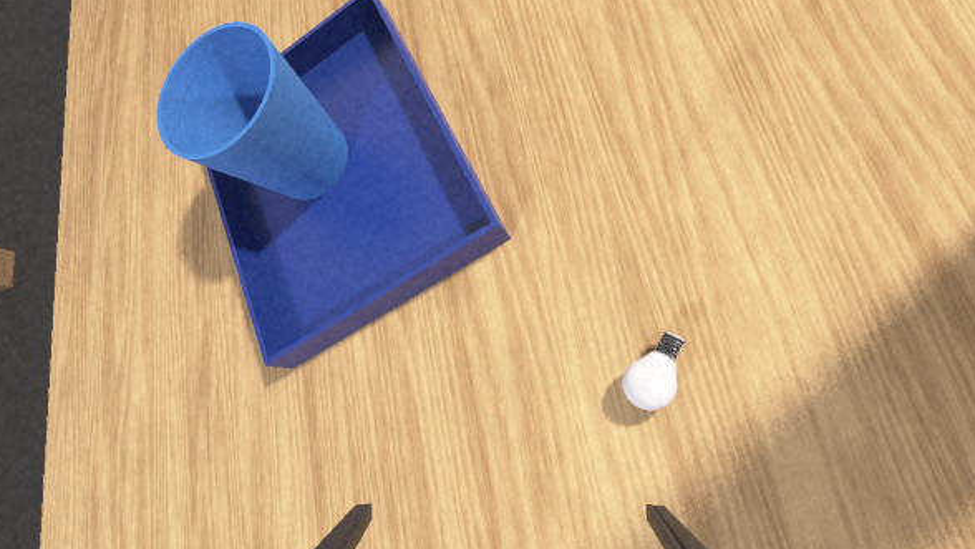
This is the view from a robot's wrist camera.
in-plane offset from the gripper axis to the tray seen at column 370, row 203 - 92 millimetres left, 116 millimetres up
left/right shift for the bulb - 70 millimetres right
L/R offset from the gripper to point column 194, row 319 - 235 millimetres left
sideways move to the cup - 184 millimetres left
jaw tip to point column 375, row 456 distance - 182 millimetres
